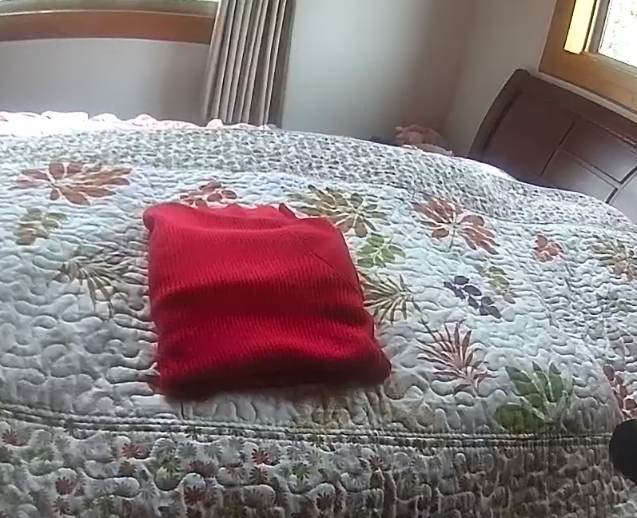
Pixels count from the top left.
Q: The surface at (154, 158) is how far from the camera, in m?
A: 0.763
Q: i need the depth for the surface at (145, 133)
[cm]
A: 82.9
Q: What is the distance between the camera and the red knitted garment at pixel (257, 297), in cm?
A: 45.9
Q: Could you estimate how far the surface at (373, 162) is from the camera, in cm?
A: 89.0
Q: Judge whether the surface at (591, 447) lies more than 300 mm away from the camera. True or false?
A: True
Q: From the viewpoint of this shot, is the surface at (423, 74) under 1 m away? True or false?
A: False
